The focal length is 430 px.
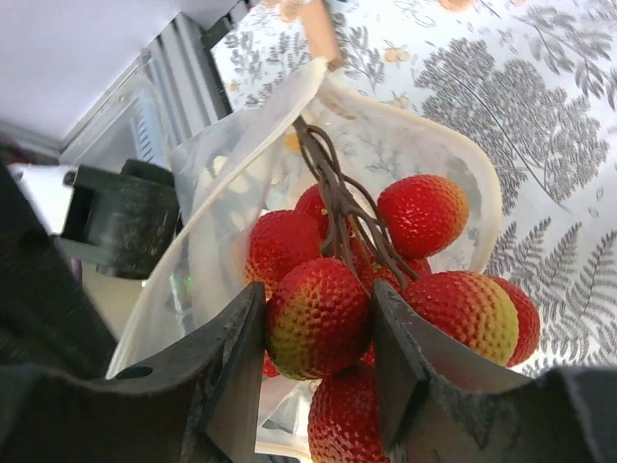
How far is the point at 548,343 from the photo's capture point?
0.867ft

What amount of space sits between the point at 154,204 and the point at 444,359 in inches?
10.92

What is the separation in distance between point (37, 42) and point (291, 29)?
1.052 feet

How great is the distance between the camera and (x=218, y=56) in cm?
49.2

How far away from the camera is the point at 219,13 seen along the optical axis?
0.548 meters

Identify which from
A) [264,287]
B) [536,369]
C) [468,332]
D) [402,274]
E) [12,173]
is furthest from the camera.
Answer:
[536,369]

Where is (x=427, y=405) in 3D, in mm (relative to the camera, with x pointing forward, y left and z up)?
(61, -17, -25)

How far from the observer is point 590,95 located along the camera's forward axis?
0.276 metres

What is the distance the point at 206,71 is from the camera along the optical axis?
509mm

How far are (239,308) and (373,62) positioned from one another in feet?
1.044

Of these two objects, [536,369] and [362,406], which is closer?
[362,406]

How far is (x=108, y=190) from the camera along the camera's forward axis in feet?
1.024

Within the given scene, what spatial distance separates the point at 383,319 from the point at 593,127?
0.248 metres

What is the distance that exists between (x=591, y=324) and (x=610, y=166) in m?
0.099

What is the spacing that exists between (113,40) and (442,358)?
610 millimetres

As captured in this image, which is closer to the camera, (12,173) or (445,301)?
(12,173)

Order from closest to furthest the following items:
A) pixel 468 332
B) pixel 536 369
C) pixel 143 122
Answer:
pixel 468 332, pixel 536 369, pixel 143 122

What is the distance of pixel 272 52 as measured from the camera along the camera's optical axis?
1.462 feet

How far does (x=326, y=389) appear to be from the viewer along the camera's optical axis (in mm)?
137

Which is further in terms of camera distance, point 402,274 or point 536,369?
point 536,369

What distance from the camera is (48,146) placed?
0.645 m

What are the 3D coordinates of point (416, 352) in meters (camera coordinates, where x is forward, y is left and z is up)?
(0.083, -0.021, -0.024)

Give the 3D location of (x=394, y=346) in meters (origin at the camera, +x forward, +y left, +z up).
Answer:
(0.092, -0.019, -0.025)
